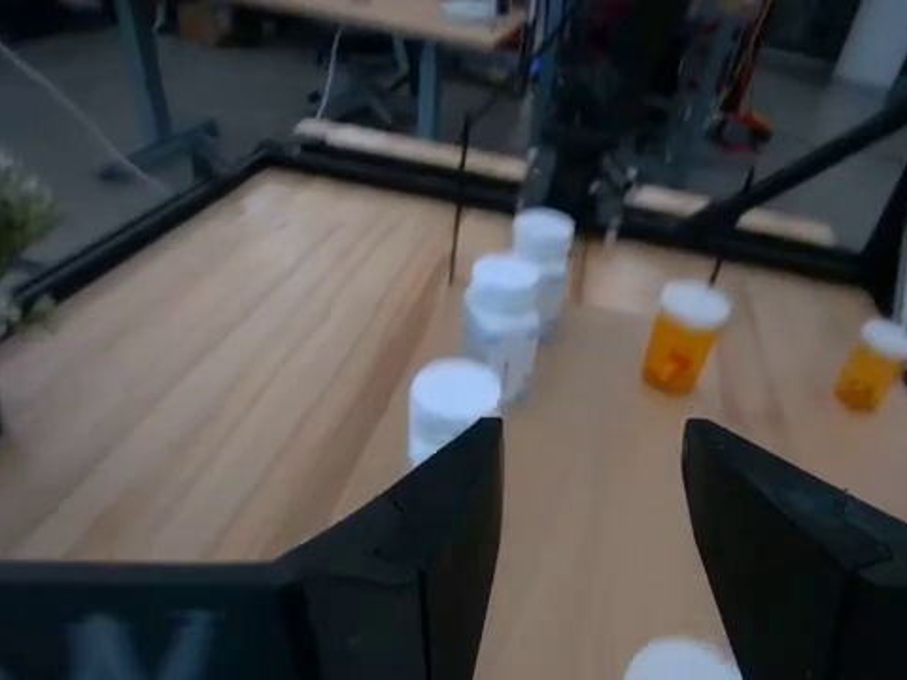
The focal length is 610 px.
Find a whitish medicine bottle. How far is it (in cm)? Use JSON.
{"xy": [456, 384], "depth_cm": 27.2}
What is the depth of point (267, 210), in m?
0.641
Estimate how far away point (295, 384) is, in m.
0.441
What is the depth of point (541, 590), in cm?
29.5
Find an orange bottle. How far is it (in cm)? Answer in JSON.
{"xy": [696, 305], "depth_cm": 40.0}
